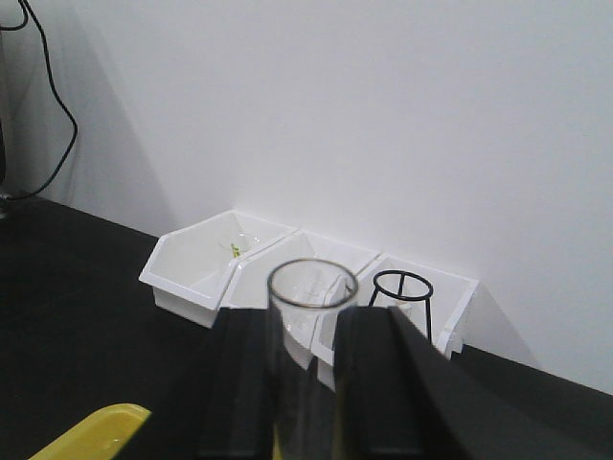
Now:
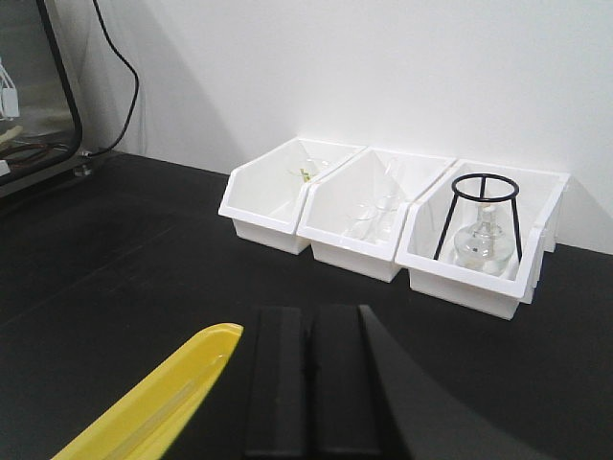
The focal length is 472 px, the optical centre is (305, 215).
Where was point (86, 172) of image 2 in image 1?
[1, 215]
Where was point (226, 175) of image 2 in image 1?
[155, 239]
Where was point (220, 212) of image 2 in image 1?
[141, 278]
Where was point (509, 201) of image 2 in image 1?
[423, 302]
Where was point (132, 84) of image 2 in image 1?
[70, 133]
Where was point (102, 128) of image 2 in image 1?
[27, 172]
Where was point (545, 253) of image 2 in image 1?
[453, 354]
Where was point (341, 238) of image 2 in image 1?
hidden
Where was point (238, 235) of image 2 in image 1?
[157, 304]
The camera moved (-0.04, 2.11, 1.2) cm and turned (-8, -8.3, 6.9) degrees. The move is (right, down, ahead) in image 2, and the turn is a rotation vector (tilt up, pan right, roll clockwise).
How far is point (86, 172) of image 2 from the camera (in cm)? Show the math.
Same point in image 1: (1, 215)
Lens distortion: small
Corrected for the turn = (1, 215) rotated by (8, 8.3, -6.9) degrees = (87, 181)
Disparity in y = 181 - 172 = 9 px, too small to triangulate
Estimated depth ~ 113.0 cm
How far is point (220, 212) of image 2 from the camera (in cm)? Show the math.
Same point in image 1: (141, 278)
Lens distortion: small
Corrected for the turn = (141, 278) rotated by (8, 8.3, -6.9) degrees = (220, 225)
Disparity in y = 225 - 212 = 13 px
Pixels from centre = 225 - 215 = 10 px
Depth = (focal length * move down - pixels from centre * move ahead) / disparity = (472 * 2.11 - 10 * 1.2) / 13 = (995.92 - 12) / 13 = 983.92 / 13 = 75.7 cm
